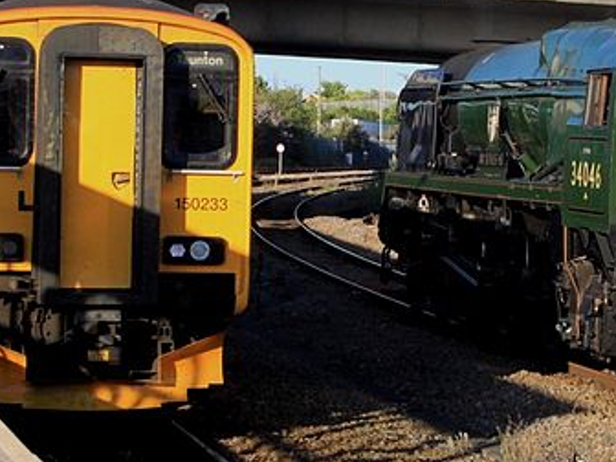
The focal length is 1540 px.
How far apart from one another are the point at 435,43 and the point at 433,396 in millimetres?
19758

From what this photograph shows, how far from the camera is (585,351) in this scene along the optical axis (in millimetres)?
14904

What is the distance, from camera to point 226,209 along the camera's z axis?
36.0 feet

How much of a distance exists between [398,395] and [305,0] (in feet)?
62.7

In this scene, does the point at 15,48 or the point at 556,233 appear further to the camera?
the point at 556,233

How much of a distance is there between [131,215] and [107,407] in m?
1.34

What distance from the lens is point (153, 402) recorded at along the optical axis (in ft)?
35.9

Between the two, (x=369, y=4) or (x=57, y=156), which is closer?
(x=57, y=156)

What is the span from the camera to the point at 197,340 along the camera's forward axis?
1105 centimetres

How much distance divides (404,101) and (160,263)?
11027 mm

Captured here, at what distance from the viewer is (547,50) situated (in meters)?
16.5

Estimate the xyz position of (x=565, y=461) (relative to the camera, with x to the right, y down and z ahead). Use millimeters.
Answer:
(1735, 1552, 10339)

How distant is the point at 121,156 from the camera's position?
1083 cm

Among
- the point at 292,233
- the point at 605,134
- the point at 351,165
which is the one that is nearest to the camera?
the point at 605,134

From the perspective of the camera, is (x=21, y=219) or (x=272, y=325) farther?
(x=272, y=325)

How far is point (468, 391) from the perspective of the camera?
542 inches

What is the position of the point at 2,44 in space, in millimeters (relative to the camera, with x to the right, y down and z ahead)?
(-2090, -1283, 10732)

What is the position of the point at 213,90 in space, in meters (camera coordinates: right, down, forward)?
(-0.66, -0.99, 10.90)

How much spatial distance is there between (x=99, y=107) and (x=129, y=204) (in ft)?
2.34

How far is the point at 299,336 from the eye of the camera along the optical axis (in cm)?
1729

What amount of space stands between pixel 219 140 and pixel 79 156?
0.97 m

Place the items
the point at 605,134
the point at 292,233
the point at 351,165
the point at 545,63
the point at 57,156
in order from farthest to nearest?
1. the point at 351,165
2. the point at 292,233
3. the point at 545,63
4. the point at 605,134
5. the point at 57,156

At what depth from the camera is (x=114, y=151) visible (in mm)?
10836
